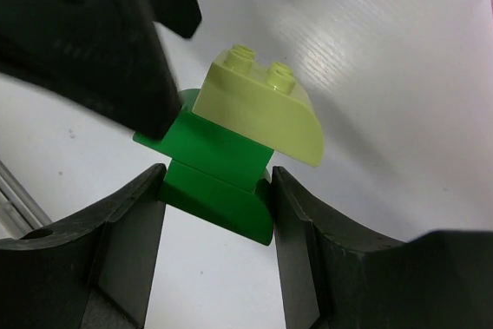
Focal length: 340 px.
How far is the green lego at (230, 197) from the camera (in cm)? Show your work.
Physical size ≈ 4.1 cm
Edge pixels: (167, 172), (270, 214)
Size in pixels = sqrt((270 - 167)^2 + (214 - 172)^2) = 111 px
Depth = focal length * physical size / size in pixels = 340 * 4.1 / 111 = 12.6 cm
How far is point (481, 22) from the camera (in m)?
0.204
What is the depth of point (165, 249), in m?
0.289
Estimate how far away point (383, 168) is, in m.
0.230
